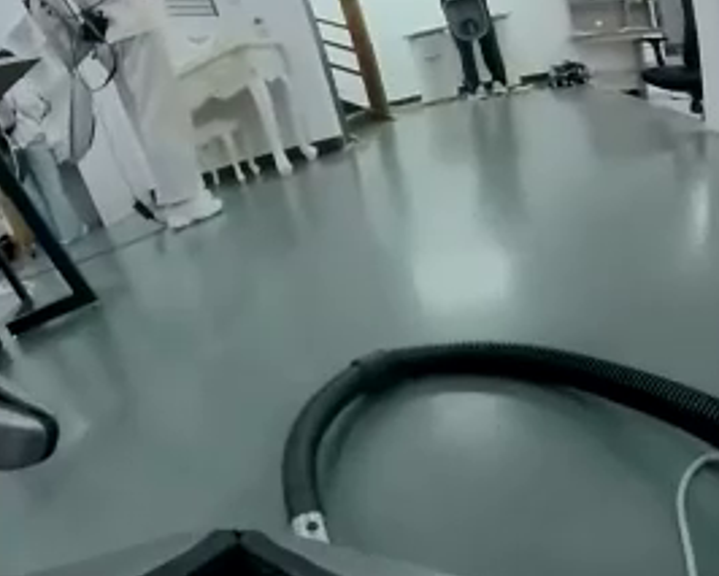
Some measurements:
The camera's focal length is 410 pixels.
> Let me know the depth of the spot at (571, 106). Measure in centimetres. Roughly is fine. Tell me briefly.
It's roughly 250 cm from the lens.
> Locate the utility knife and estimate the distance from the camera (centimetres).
No utility knife in view, so I can't say.
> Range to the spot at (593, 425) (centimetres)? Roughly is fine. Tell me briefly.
It's 42 cm away.
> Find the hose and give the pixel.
(606, 374)
